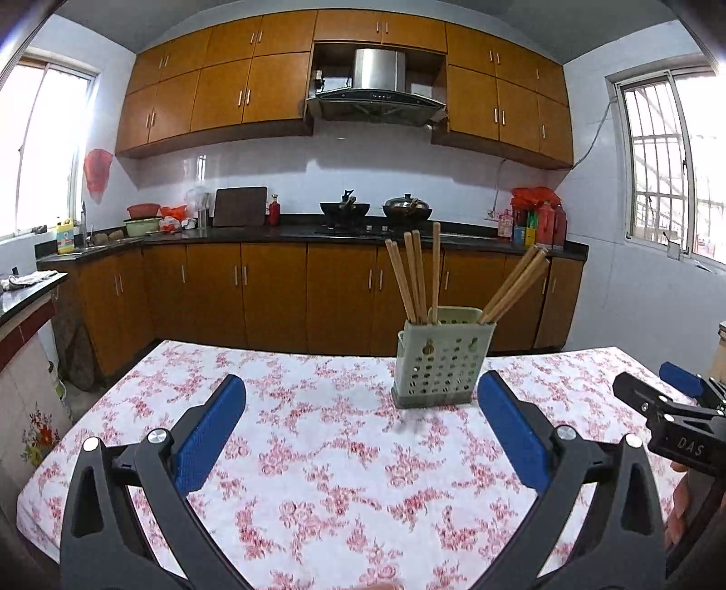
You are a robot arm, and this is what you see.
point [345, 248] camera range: 145.8 cm
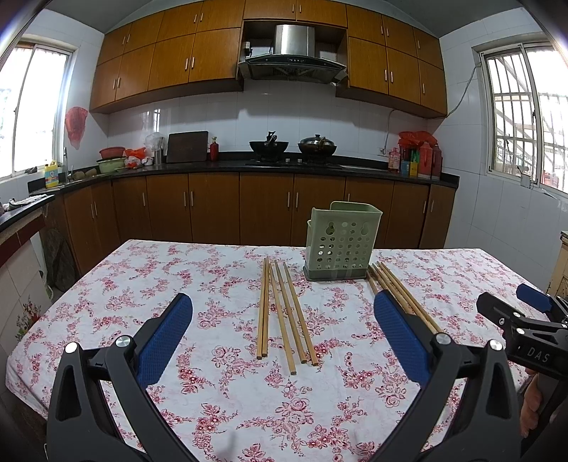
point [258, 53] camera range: 156.3 cm
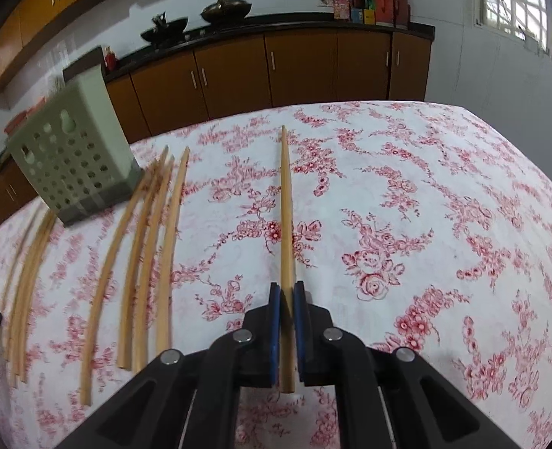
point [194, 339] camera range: 11.6 cm
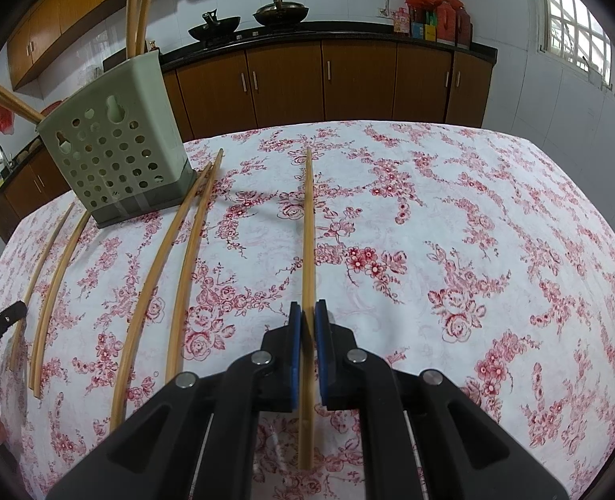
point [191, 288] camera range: 14.3 cm
